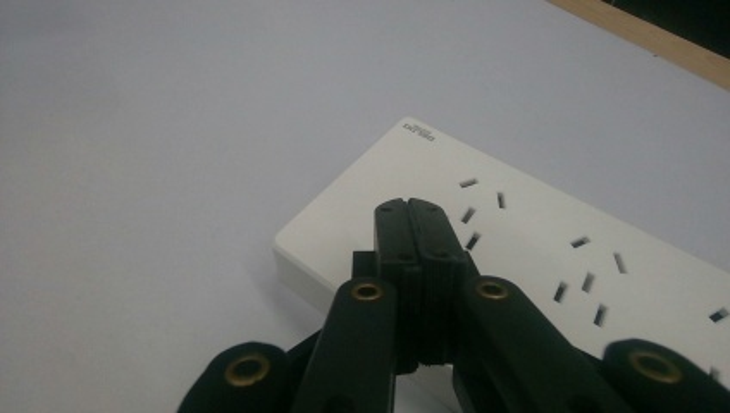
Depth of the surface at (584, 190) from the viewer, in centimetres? 18.5 cm or so.
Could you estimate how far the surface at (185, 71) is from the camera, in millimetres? Close to 222 mm.
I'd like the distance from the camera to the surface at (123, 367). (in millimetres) Depth: 122 mm.
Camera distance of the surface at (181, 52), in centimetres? Depth: 23.5 cm.
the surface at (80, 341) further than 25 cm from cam no
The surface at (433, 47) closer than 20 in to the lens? yes
